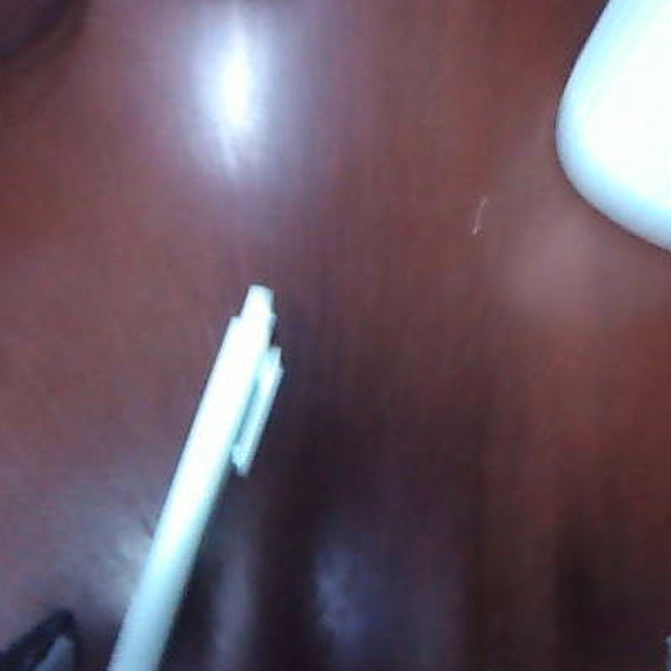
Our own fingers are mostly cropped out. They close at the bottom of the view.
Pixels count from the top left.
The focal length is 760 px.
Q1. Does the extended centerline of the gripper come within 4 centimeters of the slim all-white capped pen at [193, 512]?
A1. no

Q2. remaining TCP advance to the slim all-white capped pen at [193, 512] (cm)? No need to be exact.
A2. Estimated 7 centimeters.

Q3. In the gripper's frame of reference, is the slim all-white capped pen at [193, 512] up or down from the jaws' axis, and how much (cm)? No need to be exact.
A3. Move 4 centimeters down.

